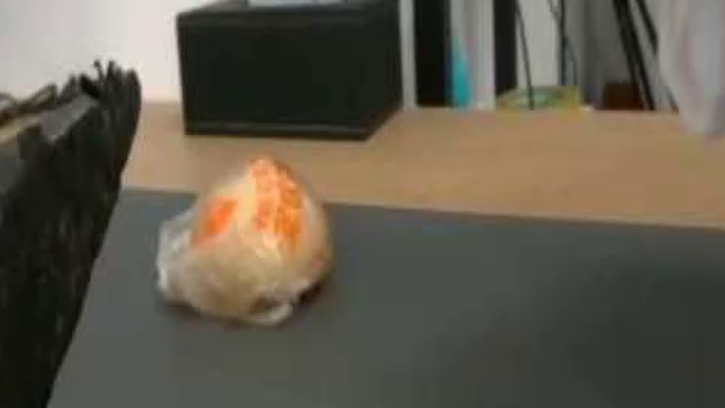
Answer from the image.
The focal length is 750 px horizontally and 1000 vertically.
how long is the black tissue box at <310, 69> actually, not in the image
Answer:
The estimate for the length of the black tissue box at <310, 69> is 224 mm.
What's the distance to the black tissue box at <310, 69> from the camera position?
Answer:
Seen from the camera, the black tissue box at <310, 69> lies at a depth of 716 mm.
